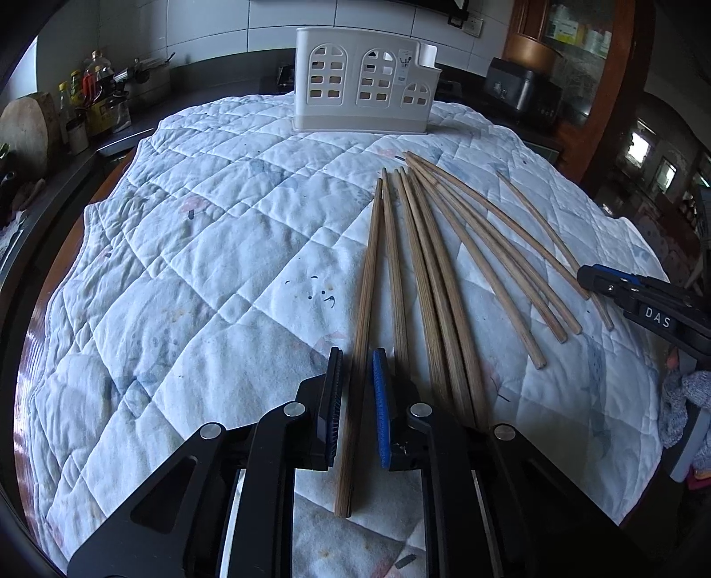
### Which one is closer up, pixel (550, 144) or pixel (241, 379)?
pixel (241, 379)

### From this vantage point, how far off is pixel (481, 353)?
0.136m

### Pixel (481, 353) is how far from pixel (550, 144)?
1.097m

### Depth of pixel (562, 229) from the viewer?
0.244m

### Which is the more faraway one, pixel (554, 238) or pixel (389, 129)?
pixel (389, 129)

